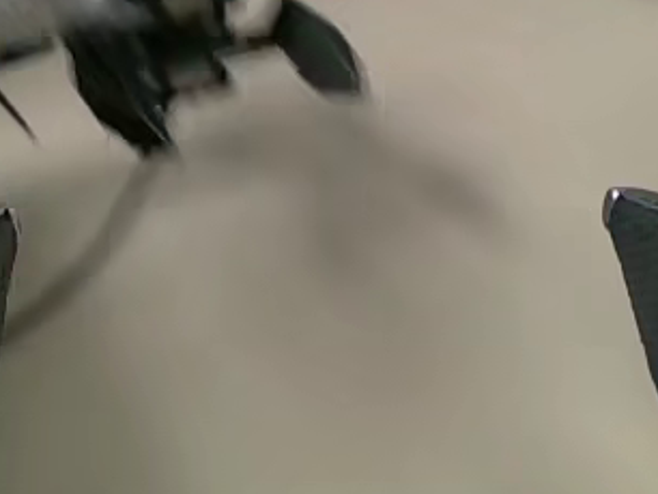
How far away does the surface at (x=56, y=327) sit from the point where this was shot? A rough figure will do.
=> 42 centimeters
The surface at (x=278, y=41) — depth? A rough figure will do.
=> 36 centimeters
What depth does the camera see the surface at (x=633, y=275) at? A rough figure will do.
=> 10 centimeters
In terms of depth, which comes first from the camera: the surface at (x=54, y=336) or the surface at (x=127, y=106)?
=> the surface at (x=127, y=106)
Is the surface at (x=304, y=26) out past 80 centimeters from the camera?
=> no
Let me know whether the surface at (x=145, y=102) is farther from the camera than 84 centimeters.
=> no
